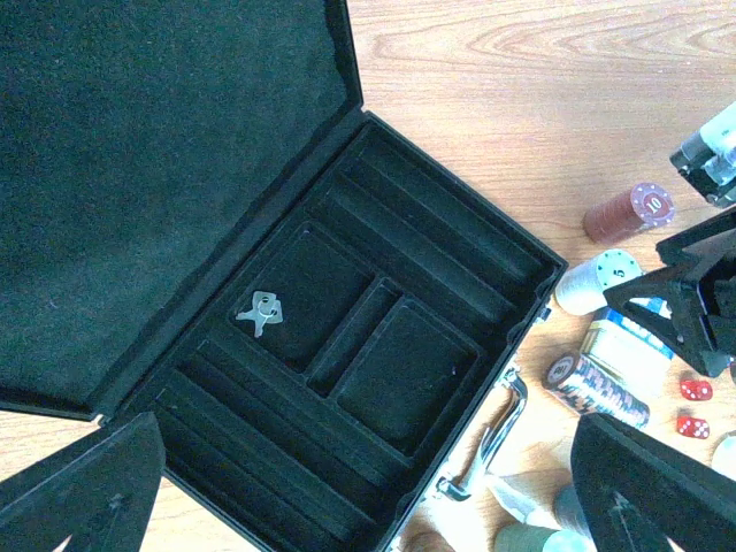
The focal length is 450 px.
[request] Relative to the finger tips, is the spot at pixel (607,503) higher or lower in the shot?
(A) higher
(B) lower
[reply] B
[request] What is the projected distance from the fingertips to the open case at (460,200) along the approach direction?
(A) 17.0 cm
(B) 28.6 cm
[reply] B
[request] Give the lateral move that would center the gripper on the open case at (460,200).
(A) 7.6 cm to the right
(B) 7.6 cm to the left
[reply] A
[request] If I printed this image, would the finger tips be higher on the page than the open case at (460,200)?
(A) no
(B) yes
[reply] A
